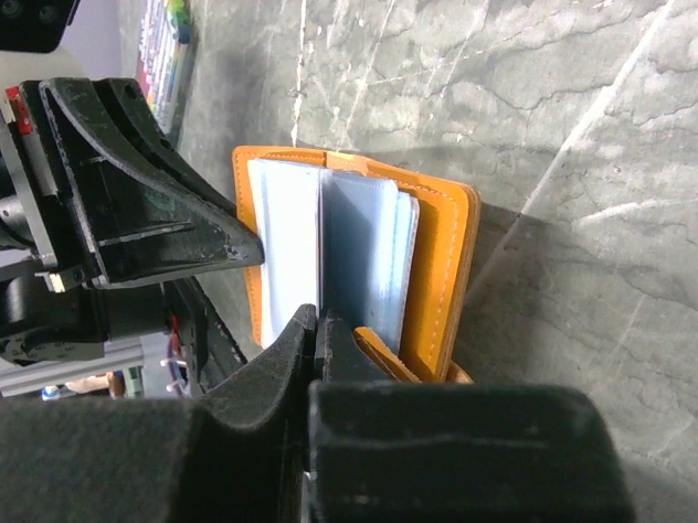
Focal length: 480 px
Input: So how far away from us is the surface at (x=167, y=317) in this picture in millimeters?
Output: ~443 mm
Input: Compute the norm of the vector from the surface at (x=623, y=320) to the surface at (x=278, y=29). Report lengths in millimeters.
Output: ~185 mm
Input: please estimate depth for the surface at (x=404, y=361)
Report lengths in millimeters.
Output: ~140 mm
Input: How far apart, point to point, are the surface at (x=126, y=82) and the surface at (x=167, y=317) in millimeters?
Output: ~250 mm
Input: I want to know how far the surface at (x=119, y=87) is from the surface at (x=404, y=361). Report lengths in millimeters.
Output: ~204 mm
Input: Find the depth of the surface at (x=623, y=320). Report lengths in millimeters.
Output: ~98 mm
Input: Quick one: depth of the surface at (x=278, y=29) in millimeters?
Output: ~212 mm
